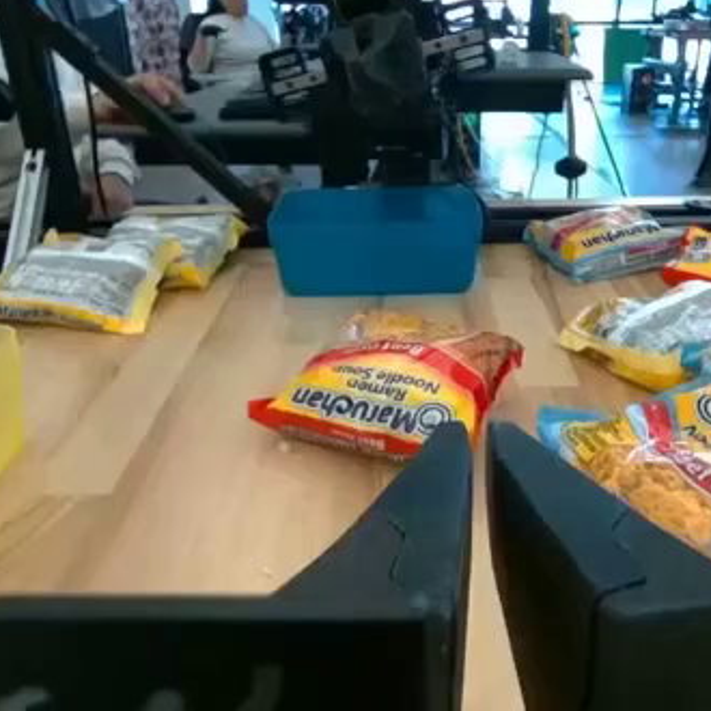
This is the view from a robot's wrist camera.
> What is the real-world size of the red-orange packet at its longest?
13.8 cm.
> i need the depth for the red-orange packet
37.5 cm.
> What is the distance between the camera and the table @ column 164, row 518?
34.8 cm.
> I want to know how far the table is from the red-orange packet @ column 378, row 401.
12.2 cm.
